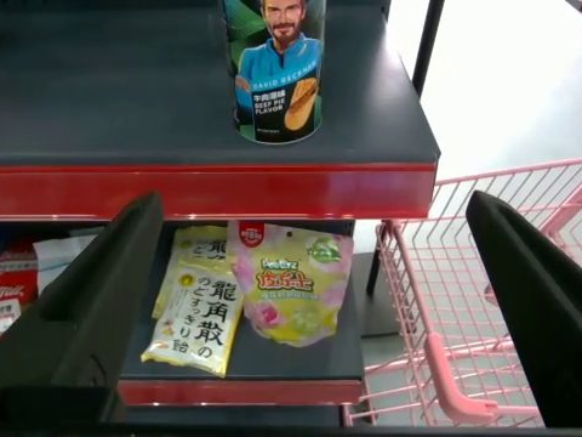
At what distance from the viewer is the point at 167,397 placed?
0.600m

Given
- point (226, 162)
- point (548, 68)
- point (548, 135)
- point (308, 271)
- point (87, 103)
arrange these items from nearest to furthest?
point (226, 162), point (87, 103), point (308, 271), point (548, 135), point (548, 68)

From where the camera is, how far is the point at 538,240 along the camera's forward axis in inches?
3.97

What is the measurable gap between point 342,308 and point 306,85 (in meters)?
0.473

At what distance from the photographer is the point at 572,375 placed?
0.080 m

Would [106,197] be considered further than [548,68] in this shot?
No

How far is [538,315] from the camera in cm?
9.0

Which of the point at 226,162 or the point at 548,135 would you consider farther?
the point at 548,135

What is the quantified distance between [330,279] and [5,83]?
40.7cm

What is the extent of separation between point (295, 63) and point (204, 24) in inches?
10.59

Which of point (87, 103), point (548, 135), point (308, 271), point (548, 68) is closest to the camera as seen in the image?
point (87, 103)

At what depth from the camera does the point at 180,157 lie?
270mm

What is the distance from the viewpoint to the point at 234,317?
0.625m

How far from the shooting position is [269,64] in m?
0.233

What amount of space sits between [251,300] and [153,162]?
34.4cm

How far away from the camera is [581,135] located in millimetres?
1928

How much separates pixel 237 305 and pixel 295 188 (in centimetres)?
40.9

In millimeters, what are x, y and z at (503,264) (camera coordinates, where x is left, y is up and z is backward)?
(-55, -12, -105)

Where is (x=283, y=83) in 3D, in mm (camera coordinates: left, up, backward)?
(5, 82, -242)

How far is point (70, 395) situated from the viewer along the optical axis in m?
0.062

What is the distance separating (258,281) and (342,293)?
115 millimetres

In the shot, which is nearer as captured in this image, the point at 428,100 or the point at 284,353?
the point at 284,353

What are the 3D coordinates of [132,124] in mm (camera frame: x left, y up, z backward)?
(121, 71, -299)
